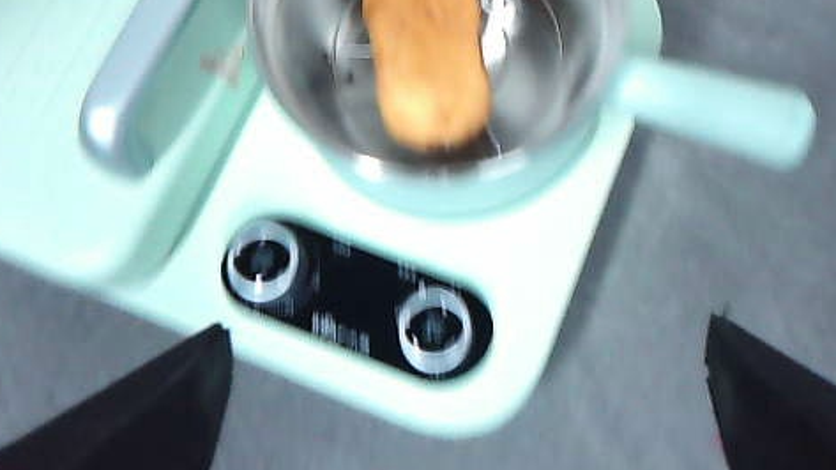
1. Left/right offset of the lid located at <13, 16> with respect to the end effector?
0.219 metres to the left
2. Looking down the gripper's axis, how far ahead of the tips is the lid located at <13, 16>?
~0.279 metres
